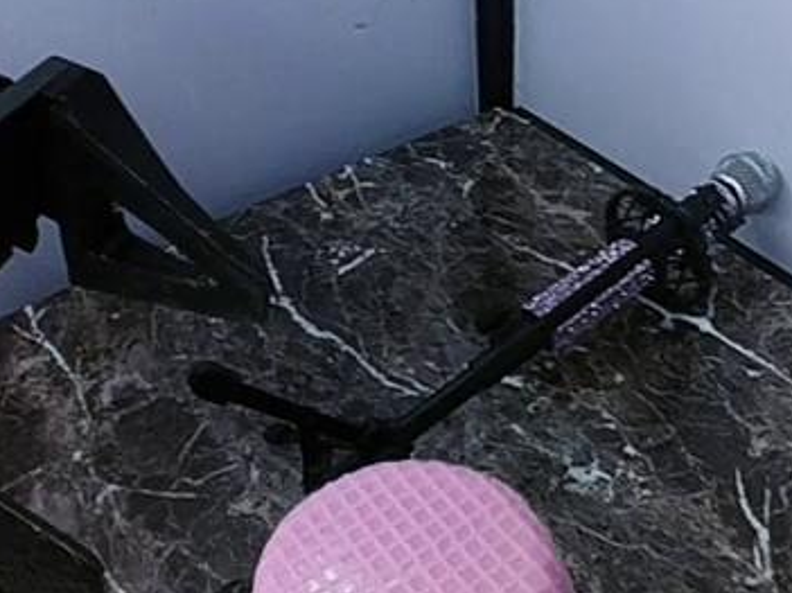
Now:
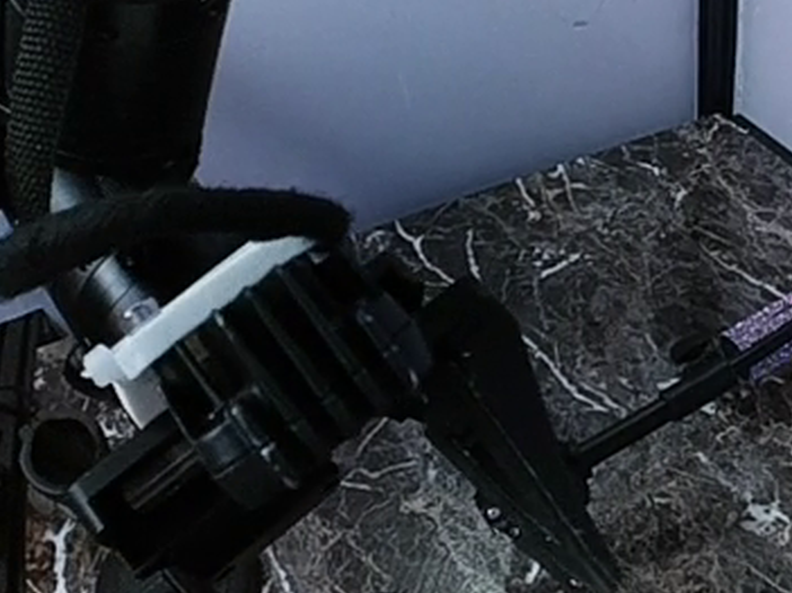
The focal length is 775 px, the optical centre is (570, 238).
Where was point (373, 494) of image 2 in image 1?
[200, 502]
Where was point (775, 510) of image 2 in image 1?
[595, 470]
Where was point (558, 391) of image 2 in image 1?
[368, 380]
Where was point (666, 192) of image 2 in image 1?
[454, 184]
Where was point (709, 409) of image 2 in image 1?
[517, 381]
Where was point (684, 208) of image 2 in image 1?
[473, 197]
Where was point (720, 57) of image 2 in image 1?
[499, 52]
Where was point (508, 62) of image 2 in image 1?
[292, 67]
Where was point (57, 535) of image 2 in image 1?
out of view
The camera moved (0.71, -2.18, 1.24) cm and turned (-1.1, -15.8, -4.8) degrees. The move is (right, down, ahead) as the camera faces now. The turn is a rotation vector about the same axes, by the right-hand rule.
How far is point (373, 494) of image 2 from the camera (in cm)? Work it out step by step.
Match in image 1: (200, 502)
Lens distortion: too large to triangulate
Depth by eye ≈ 45.5 cm
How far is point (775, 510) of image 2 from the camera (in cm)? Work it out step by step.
Match in image 1: (595, 470)
Lens distortion: too large to triangulate
Depth by eye ≈ 42.8 cm
